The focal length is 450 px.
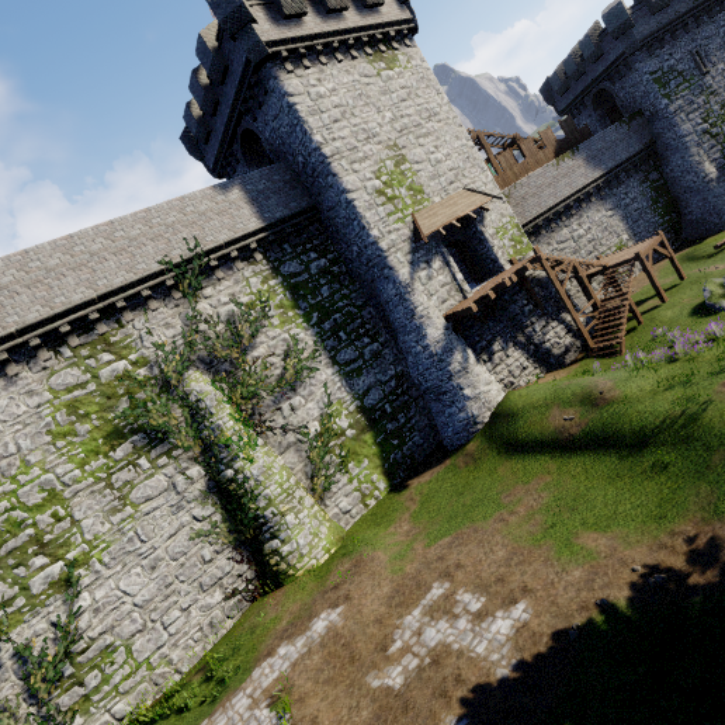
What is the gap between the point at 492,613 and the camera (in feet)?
39.2

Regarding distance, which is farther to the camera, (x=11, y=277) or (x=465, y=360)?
(x=465, y=360)

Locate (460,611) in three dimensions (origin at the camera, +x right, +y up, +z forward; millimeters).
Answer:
(2711, -6816, 12669)

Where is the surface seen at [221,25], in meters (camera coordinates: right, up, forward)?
(-6.03, 14.43, 18.76)

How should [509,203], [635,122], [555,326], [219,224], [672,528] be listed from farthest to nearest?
[635,122], [509,203], [555,326], [219,224], [672,528]

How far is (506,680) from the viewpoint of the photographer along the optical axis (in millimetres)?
10012

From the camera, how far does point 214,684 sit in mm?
15441

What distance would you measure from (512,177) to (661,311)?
12570 millimetres

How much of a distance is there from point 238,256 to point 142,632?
48.6ft

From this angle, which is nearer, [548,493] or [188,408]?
[548,493]

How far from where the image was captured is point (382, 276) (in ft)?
69.8

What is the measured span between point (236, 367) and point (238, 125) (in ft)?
43.7

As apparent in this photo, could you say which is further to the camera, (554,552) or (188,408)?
(188,408)

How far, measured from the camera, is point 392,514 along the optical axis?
66.4ft

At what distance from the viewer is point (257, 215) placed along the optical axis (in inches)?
818

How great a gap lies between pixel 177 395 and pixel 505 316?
54.0 feet

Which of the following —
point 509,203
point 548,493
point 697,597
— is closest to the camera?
point 697,597

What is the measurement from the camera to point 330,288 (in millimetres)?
22423

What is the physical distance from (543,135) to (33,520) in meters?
34.0

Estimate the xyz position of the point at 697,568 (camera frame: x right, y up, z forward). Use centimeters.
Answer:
(731, -446, 968)

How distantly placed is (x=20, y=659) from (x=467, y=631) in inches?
550

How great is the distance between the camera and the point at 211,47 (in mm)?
20384

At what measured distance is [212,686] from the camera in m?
15.1
